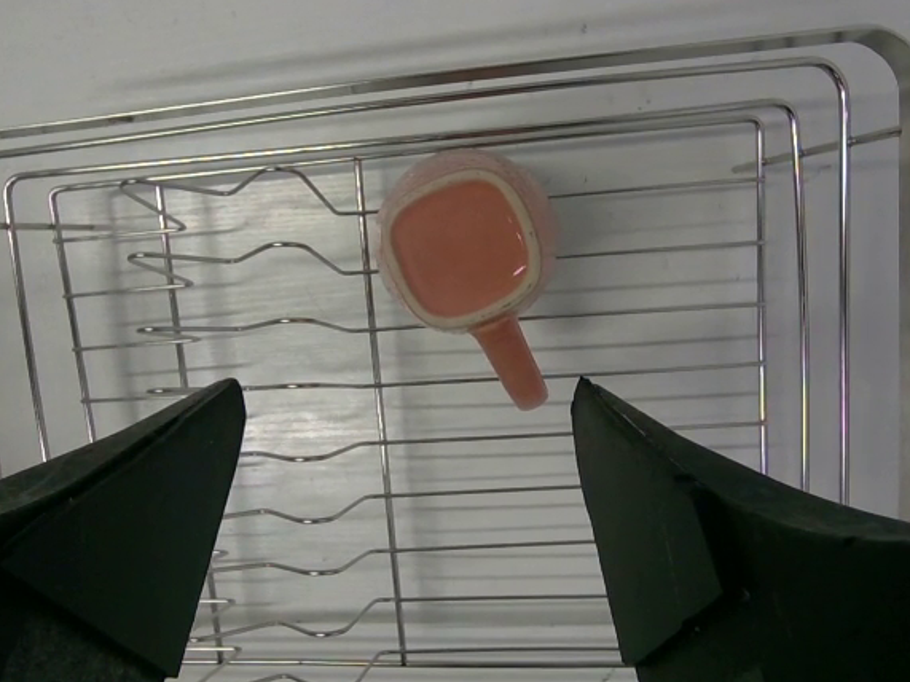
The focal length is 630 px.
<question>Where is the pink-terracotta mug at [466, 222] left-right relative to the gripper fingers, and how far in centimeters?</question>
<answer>Right 1.8cm</answer>
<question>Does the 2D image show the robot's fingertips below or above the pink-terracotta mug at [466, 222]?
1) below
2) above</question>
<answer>1) below</answer>
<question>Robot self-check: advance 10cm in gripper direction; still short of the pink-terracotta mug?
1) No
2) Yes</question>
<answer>1) No</answer>
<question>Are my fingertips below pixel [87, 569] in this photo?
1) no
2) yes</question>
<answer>1) no</answer>
